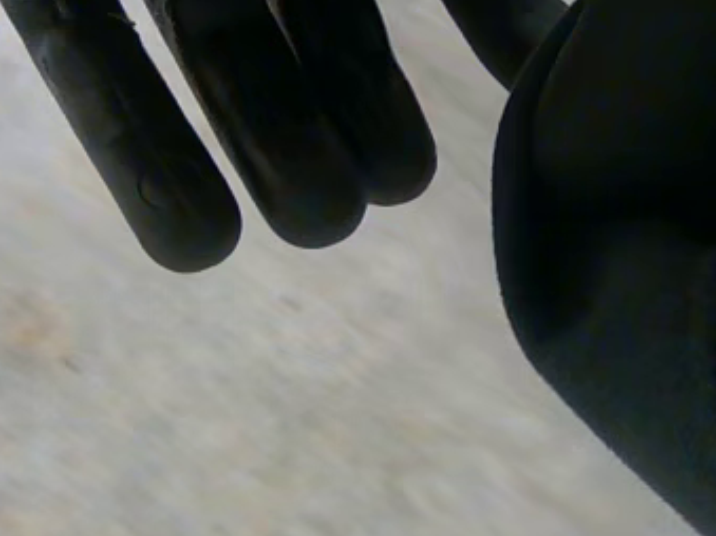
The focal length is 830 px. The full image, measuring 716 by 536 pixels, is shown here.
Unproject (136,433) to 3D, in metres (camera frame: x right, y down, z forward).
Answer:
(-0.118, 0.089, 0.452)

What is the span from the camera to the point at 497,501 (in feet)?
1.464

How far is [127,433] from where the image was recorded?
0.452 m

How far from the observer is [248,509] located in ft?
1.453

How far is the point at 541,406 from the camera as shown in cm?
46.0

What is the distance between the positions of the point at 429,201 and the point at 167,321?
0.165 metres

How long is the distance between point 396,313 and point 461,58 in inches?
6.70

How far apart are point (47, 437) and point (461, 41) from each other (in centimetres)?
33.6

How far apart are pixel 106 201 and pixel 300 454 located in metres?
0.184

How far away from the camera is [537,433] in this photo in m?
0.456

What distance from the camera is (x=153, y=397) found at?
457mm

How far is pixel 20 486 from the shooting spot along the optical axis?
1.457 feet

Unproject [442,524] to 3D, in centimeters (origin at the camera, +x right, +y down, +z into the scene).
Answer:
(4.6, 13.7, 44.2)

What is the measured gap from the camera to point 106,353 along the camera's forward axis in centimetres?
46.3

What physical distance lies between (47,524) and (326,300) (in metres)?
0.186

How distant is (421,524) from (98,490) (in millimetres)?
171

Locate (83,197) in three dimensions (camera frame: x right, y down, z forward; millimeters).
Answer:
(-158, -41, 488)

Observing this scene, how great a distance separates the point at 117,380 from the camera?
0.460 m
